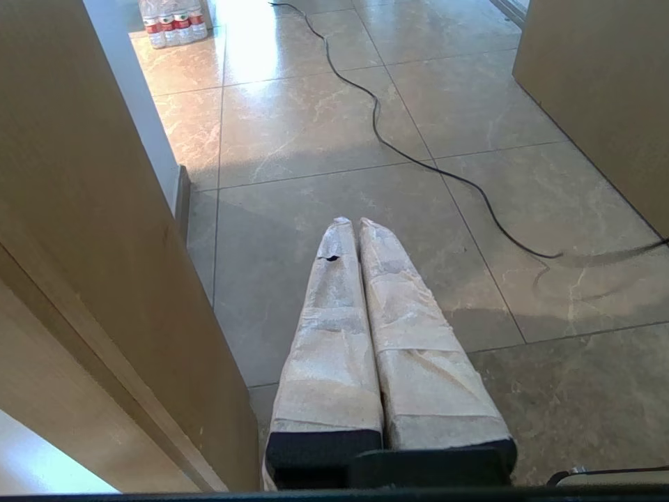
Q: What is the depth value of the surface at x=79, y=160?
a: 15.0 cm b: 27.9 cm
A: b
Q: So how far away from us is the surface at x=281, y=114 in this picture?
a: 37.7 cm b: 75.1 cm c: 297.9 cm d: 149.6 cm
A: d
Q: I want to know how far the surface at x=79, y=160 is from the surface at x=281, y=114.
a: 79.3 cm b: 127.8 cm
A: b
Q: Is the surface at x=217, y=102 more remote from the camera than the surface at x=159, y=219?
a: Yes b: No
A: a
Q: how far between the surface at x=217, y=102 and the surface at x=159, y=219
a: 405.6 cm b: 228.0 cm c: 128.1 cm
A: c
